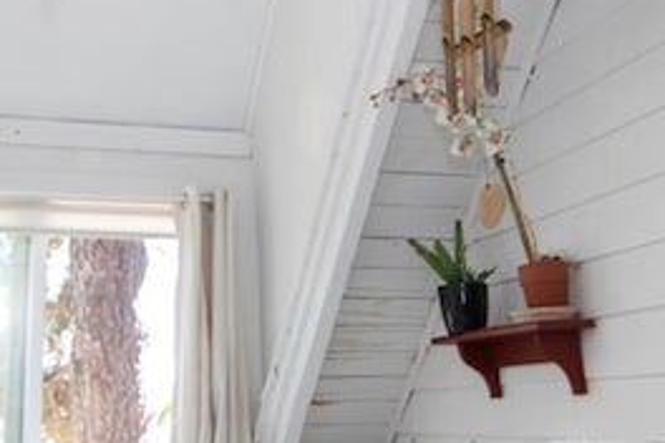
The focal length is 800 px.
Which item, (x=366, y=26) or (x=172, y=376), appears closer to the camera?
(x=366, y=26)

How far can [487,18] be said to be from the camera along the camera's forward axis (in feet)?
4.96

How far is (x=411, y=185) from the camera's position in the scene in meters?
2.22

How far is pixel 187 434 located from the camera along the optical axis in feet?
8.34

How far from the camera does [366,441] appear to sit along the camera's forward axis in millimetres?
2723

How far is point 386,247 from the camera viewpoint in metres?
2.32

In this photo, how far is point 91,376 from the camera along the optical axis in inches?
107

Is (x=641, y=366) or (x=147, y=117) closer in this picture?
(x=641, y=366)

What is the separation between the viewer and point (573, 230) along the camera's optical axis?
1957mm

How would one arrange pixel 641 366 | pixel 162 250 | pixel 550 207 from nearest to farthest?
pixel 641 366, pixel 550 207, pixel 162 250

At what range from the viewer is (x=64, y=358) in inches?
106

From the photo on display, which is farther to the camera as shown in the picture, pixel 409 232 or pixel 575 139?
pixel 409 232

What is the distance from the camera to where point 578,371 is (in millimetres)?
1870

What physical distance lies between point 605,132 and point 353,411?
3.96 feet

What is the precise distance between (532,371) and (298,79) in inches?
43.1

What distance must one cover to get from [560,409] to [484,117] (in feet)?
2.26

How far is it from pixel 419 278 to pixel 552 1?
83 centimetres

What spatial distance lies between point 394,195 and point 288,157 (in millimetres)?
502

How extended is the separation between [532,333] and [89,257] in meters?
1.62

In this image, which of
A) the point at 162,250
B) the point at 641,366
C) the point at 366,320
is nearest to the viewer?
the point at 641,366

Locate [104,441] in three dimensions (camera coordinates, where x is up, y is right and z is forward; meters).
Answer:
(-0.76, -0.79, 2.68)

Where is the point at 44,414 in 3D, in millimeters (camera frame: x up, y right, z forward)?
(-662, -987, 2614)

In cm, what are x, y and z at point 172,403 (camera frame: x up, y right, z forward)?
(-61, -54, 262)
